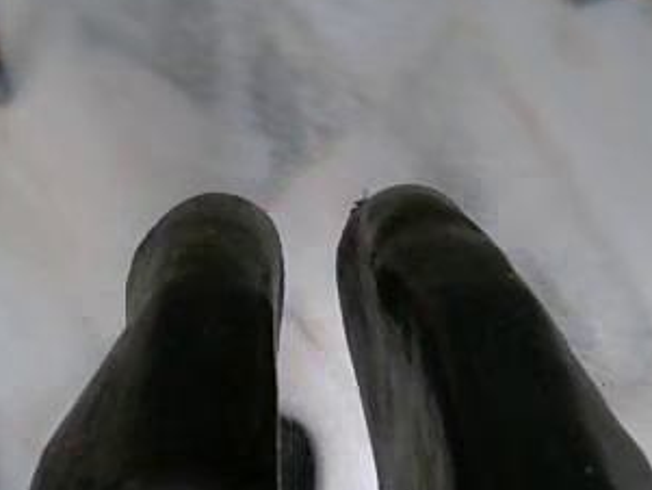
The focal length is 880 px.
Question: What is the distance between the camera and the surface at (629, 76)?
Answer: 67.3 centimetres.

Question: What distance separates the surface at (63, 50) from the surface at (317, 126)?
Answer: 19.2 centimetres.

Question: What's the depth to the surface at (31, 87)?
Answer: 63.5 centimetres.

